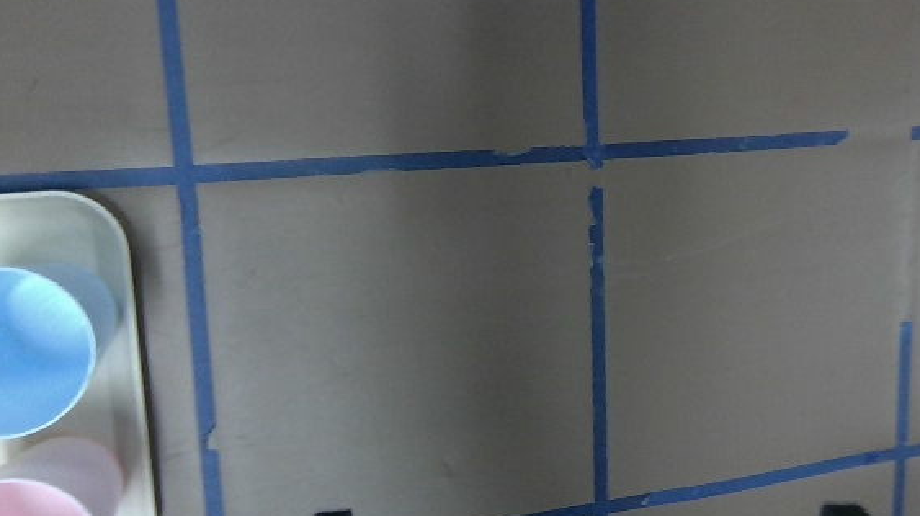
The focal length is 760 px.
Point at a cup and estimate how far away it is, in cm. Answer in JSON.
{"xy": [56, 311], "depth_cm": 36.0}
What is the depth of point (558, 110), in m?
0.480
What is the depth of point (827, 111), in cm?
52.1
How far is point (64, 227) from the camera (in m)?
0.358
